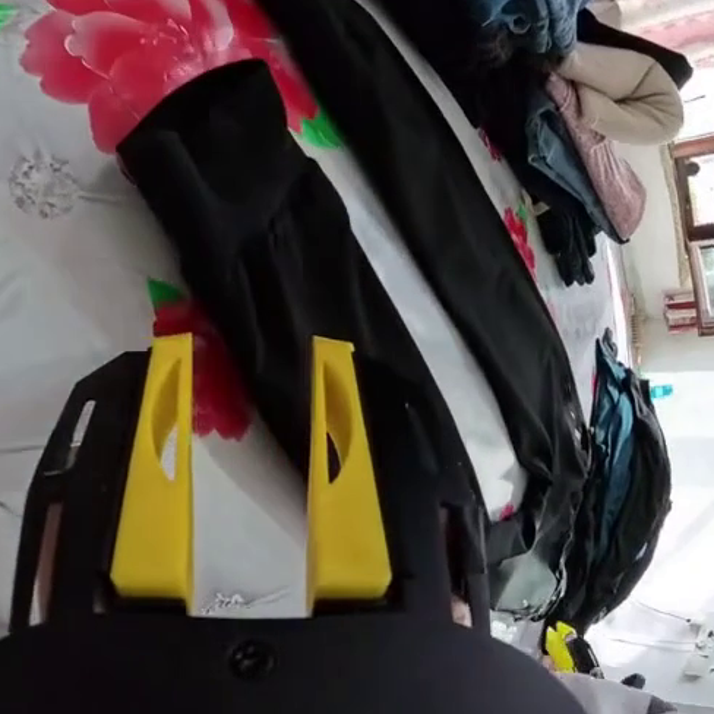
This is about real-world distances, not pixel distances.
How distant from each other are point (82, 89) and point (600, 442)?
103.1 cm

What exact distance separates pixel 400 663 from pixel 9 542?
0.141 metres

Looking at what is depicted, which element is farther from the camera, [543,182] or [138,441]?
[543,182]

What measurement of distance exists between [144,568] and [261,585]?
155 mm

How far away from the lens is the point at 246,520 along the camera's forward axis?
18.5 cm

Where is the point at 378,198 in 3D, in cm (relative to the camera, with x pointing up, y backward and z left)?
(11.3, -28.4, -1.8)

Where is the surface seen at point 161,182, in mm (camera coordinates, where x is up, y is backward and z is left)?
(73, -147, 79)

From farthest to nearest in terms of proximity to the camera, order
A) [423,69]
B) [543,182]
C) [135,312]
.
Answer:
[543,182], [423,69], [135,312]

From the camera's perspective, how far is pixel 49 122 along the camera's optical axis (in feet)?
0.390

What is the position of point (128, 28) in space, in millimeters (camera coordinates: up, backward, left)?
(166, -142, 105)

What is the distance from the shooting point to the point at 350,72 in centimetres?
23.3

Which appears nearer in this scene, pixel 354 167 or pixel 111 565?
pixel 111 565

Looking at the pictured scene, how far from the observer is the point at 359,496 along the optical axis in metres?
0.078

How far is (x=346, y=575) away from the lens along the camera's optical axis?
0.212ft

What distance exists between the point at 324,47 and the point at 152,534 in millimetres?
284

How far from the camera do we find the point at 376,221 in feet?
0.921

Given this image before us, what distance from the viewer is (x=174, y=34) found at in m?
0.162

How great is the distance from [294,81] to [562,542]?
0.750 meters

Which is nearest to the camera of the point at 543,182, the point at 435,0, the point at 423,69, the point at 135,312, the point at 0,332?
the point at 0,332

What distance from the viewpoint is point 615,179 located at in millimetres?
517

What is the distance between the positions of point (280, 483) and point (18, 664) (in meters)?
0.169

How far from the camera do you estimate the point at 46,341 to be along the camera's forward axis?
12.0cm

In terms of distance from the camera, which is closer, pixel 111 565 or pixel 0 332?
pixel 111 565
